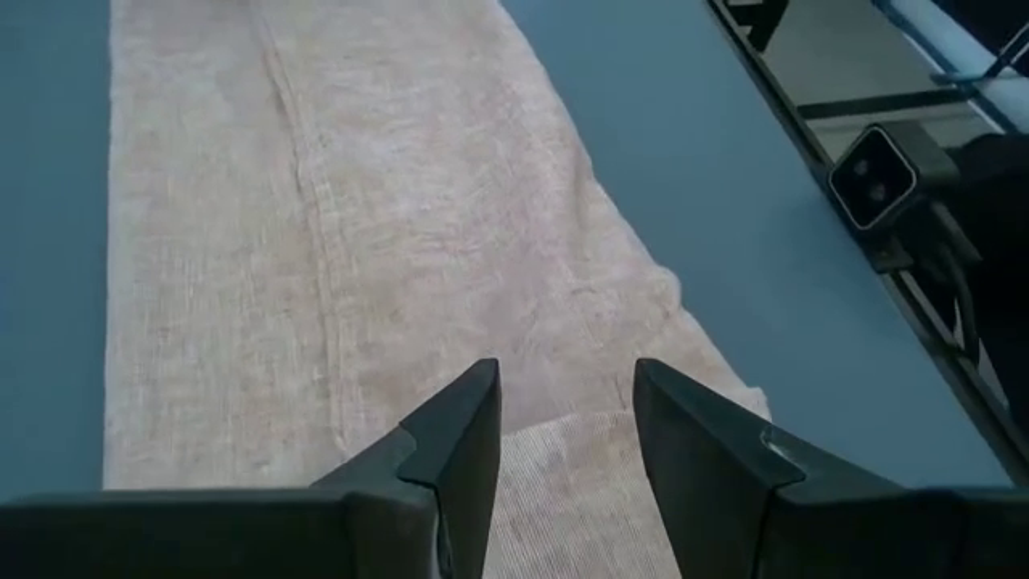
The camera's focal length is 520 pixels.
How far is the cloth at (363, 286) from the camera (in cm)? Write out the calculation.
Real size ≈ 29.1 cm
Edge pixels: (109, 282), (680, 291)
Apparent size = √((680 − 109)² + (291 − 282)²) = 571 px
Distance = focal length × real size ÷ apparent size = 520 × 29.1 ÷ 571 = 26.5 cm
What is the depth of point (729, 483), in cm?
6.7
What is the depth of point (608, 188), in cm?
31.1
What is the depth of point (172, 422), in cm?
22.3
